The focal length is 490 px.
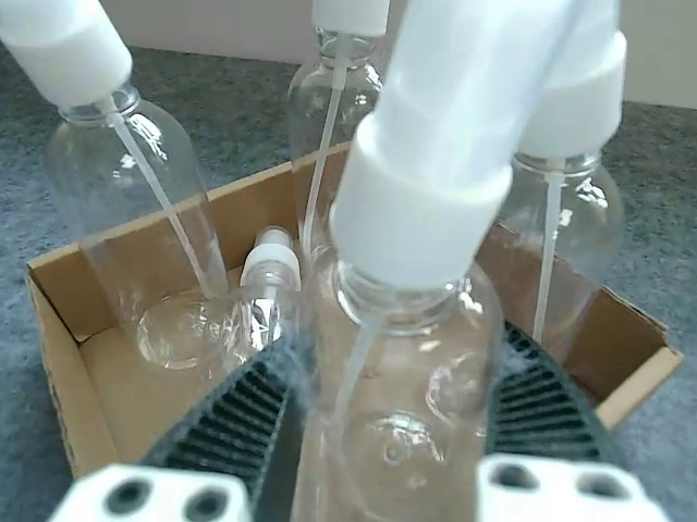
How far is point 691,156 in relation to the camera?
0.956 feet

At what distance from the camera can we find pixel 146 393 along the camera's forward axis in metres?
0.179

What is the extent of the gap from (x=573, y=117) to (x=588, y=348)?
0.340ft

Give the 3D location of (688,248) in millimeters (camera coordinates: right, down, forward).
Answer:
(162, -5, 234)

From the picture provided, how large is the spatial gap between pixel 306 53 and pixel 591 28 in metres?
0.330

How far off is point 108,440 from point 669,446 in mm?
185

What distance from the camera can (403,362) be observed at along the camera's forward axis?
94 millimetres

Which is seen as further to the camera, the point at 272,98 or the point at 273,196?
the point at 272,98

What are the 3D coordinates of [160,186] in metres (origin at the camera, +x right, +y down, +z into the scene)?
(-0.052, -0.020, 0.137)

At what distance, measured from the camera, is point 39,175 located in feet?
0.918

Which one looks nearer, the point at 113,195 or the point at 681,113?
the point at 113,195

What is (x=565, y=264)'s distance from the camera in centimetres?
11.7

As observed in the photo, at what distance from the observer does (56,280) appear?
175 mm

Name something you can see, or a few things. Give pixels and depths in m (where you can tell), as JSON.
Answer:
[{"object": "box", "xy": [54, 326], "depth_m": 0.171}, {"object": "clear bottle", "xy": [403, 370]}]

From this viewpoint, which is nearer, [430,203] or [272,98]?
[430,203]

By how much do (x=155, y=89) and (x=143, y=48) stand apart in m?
0.083

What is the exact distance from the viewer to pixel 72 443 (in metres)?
0.125

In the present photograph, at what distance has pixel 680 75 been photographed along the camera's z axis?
0.322 m
